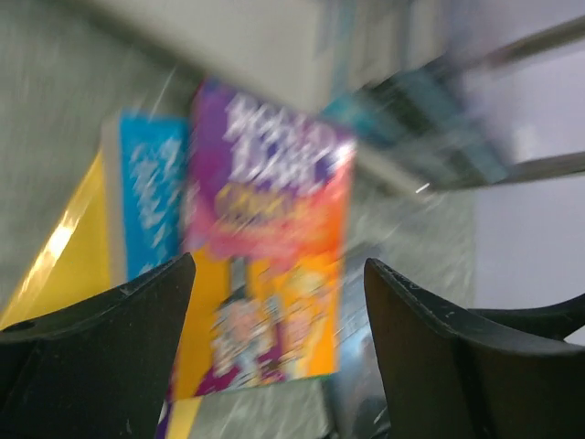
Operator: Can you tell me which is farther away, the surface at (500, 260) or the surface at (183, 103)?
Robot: surface at (500, 260)
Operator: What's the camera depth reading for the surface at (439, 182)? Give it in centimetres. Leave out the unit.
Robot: 44.4
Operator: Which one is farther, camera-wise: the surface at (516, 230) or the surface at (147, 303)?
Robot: surface at (516, 230)
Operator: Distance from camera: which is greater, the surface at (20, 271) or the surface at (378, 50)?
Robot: surface at (378, 50)
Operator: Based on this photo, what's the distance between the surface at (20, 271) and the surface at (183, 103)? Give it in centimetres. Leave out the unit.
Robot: 17.0
